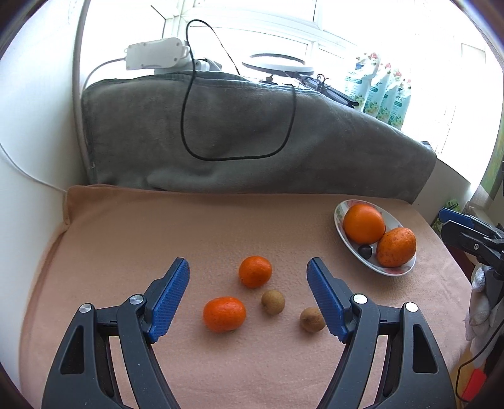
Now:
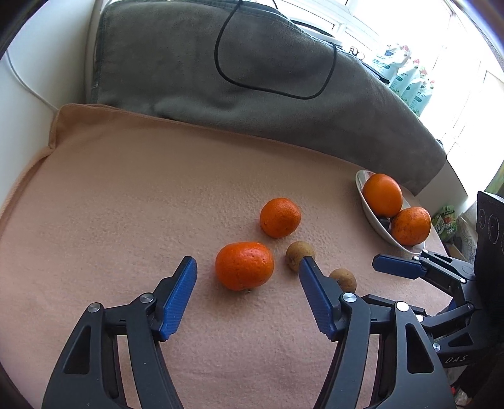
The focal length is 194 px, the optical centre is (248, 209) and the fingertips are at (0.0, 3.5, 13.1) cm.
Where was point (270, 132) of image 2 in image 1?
[248, 189]
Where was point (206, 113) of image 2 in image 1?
[190, 181]
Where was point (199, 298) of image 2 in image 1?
[194, 338]
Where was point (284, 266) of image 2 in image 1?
[261, 309]
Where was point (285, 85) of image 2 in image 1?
[253, 143]
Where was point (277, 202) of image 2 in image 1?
[249, 260]
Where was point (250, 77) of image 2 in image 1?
[219, 145]
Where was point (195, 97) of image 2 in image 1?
[178, 168]
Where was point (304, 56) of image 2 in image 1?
[264, 111]
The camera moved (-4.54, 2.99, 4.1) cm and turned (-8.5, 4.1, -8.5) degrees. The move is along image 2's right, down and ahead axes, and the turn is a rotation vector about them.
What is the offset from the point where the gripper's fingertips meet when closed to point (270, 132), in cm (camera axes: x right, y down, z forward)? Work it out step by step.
Same point in image 1: (248, 189)
Lens distortion: small
With the camera's turn undone = (248, 189) rotated by (8.5, -4.1, 8.5) degrees = (239, 158)
Disparity in x = 239 − 270 = -31 px
Pixels from centre = 239 − 248 = -9 px
Depth = (focal length × move right − pixels from centre × move ahead) ÷ disparity = (194 × (-4.54) − (-9) × 4.1) ÷ (-31) = (-880.76 − (-36.9)) ÷ (-31) = -843.86 ÷ (-31) = 27.2 cm
Right of the camera ≈ 3.2 cm
Down from the camera ≈ -11.4 cm
Offset = (right, down, depth) − fingertips = (3.2, -11.4, 27.2) − (0.0, 3.5, 13.1) = (3.2, -14.9, 14.1) cm
Would the fingertips close on that exact spot? no
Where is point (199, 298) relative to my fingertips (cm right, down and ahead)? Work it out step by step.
Same point in image 1: (194, 338)
Lens distortion: too large to triangulate
Depth ≈ 12.1 cm
Right of the camera ≈ -3.4 cm
Down from the camera ≈ 6.2 cm
Offset = (right, down, depth) − fingertips = (-3.4, 6.2, 12.1) − (0.0, 3.5, 13.1) = (-3.4, 2.7, -1.0) cm
Would the fingertips close on that exact spot? no
